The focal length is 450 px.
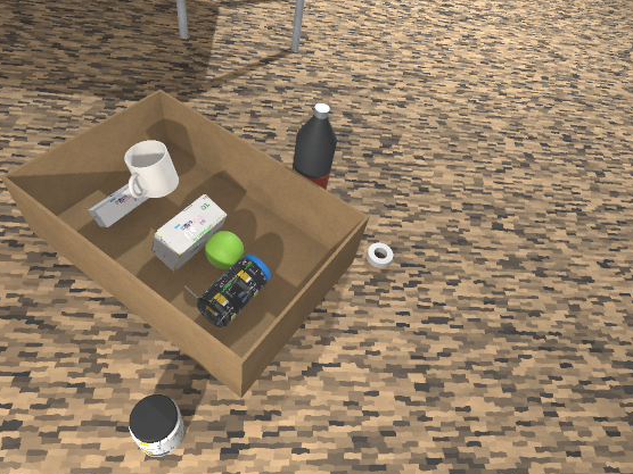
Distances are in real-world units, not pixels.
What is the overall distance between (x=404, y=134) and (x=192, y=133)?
0.640m

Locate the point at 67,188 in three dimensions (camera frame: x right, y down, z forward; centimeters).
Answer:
(-55.5, -10.9, 101.0)

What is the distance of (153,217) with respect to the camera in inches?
41.85

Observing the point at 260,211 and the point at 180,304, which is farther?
the point at 260,211

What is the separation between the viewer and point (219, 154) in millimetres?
1103

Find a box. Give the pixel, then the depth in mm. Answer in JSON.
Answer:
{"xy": [188, 232], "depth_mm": 928}

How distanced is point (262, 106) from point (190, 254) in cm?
59.8

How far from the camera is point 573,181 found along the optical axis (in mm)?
1364

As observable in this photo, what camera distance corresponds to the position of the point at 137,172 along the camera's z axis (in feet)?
3.124

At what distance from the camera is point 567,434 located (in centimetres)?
88.8

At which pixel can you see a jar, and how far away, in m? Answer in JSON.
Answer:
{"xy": [233, 290], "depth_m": 0.890}

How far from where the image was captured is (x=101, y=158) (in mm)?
1047

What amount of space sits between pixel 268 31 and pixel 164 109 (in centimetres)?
70.4

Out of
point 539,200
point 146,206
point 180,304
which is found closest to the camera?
point 180,304

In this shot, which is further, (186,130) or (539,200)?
(539,200)

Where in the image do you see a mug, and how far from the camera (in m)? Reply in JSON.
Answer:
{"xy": [154, 175], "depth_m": 0.963}

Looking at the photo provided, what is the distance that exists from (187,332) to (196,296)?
0.585 ft

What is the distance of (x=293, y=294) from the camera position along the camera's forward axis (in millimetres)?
990

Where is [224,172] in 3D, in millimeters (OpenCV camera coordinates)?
(-231, -164, 1139)

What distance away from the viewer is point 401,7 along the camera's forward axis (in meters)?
1.904
